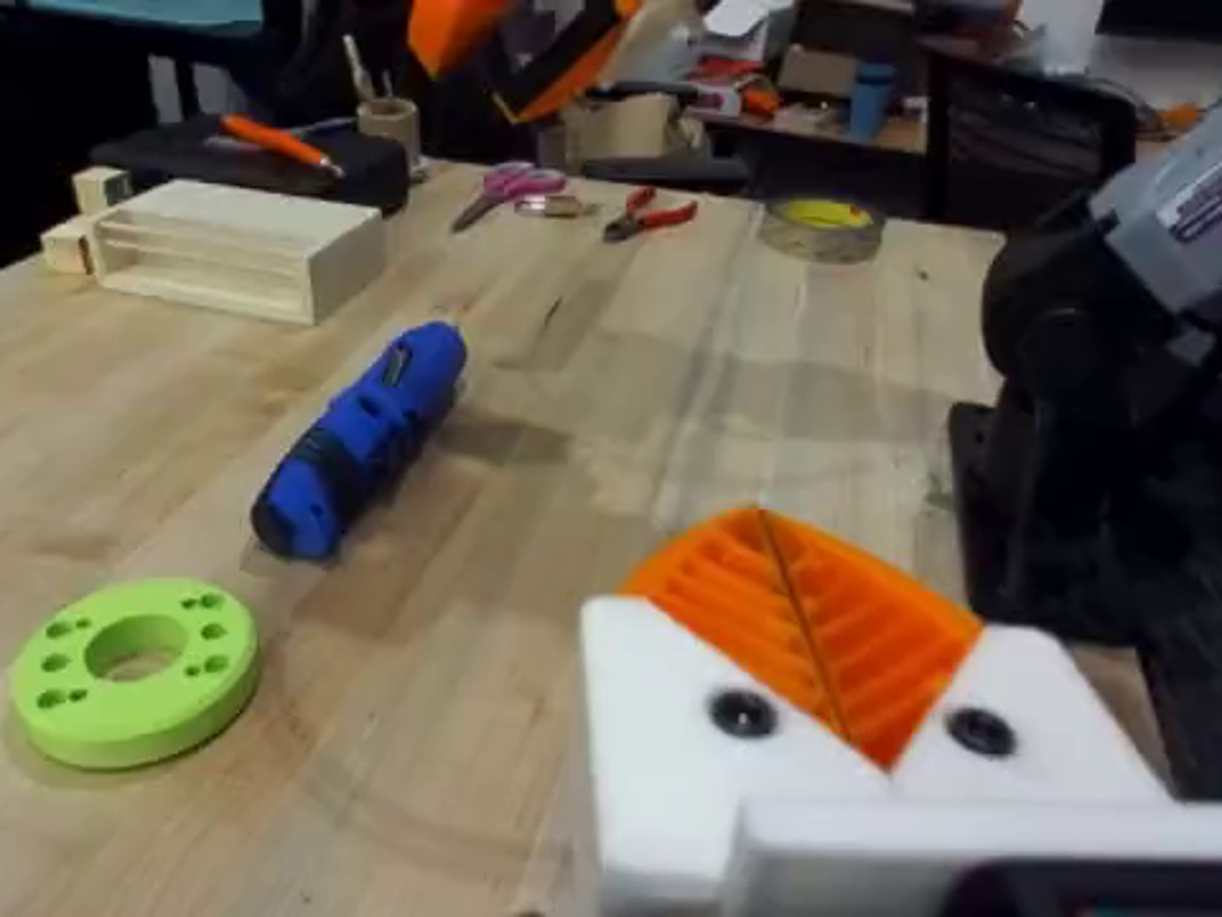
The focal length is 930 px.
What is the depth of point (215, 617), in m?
0.374
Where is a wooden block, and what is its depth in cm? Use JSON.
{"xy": [253, 253], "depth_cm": 64.8}
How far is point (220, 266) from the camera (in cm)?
66.8
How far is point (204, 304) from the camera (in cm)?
67.3
